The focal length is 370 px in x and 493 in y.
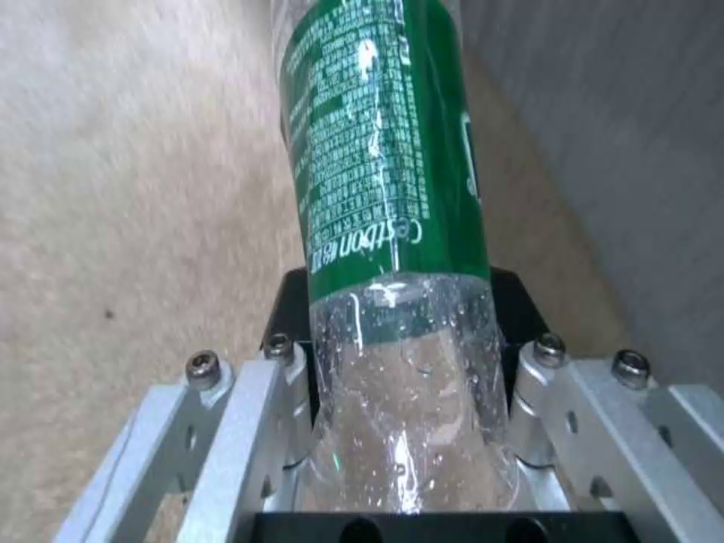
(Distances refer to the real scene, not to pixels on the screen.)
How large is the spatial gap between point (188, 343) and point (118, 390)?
5.3 cm

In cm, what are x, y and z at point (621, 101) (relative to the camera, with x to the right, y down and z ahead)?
(17.8, -8.8, 24.9)

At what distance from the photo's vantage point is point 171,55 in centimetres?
40.9

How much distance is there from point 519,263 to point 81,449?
1.136 feet

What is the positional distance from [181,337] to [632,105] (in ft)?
1.145

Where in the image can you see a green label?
[385,136]

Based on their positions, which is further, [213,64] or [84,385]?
[213,64]

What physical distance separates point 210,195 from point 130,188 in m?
0.072

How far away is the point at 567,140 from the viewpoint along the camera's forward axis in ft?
0.977

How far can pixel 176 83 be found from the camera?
0.397 meters

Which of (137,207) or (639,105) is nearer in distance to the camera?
(639,105)

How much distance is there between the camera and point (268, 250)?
32.5 cm

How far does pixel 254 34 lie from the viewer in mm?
431

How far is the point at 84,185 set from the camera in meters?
0.332

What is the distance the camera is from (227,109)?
1.281 feet

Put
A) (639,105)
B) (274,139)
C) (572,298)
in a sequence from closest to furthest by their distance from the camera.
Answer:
(639,105) < (572,298) < (274,139)

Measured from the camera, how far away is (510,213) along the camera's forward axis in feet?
1.076

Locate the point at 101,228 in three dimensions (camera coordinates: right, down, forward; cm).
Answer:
(-22.8, -2.9, 32.0)
